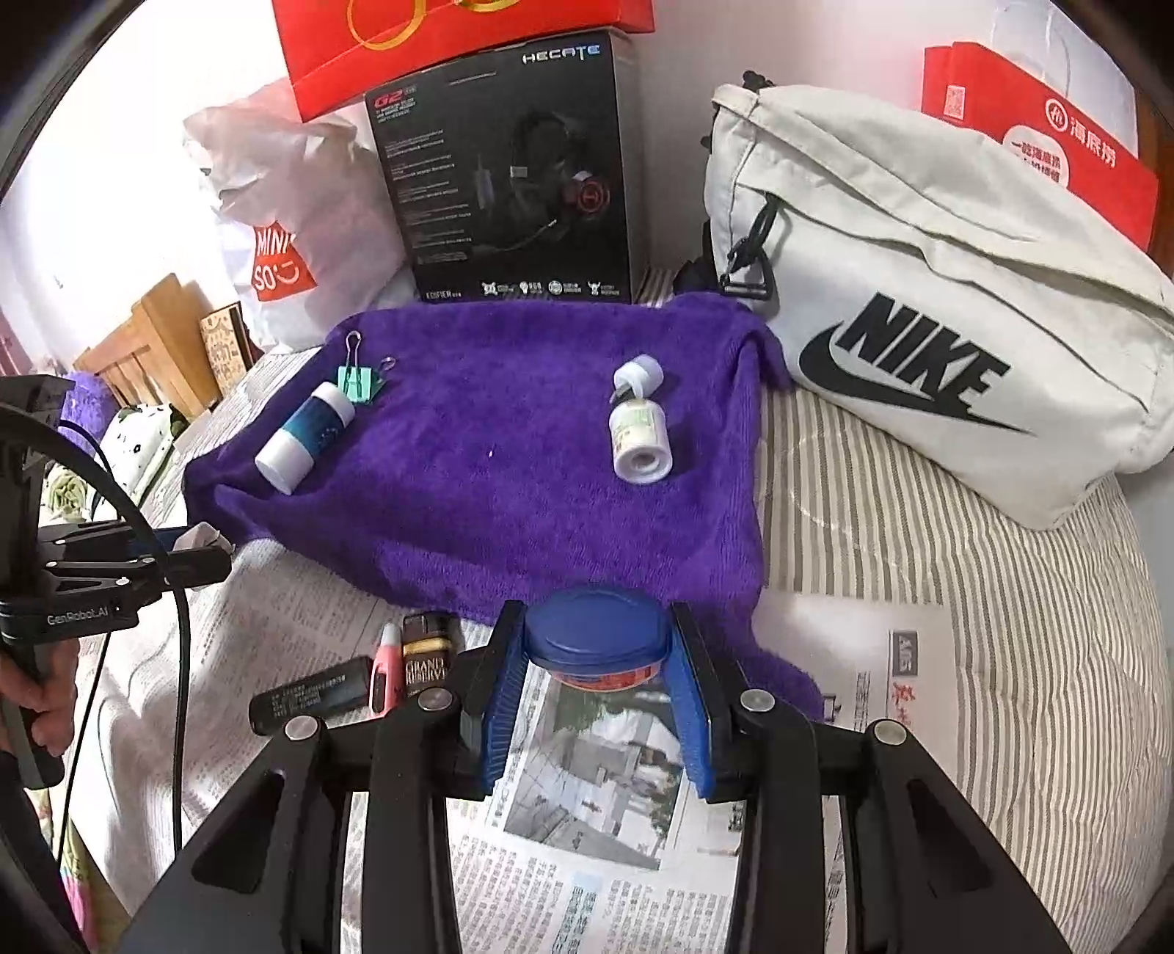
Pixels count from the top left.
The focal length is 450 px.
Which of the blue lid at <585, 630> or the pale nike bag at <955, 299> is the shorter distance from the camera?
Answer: The blue lid
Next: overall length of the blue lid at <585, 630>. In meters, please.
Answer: 0.035 meters
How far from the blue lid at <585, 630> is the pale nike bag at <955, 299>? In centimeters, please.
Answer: 22.7 centimeters
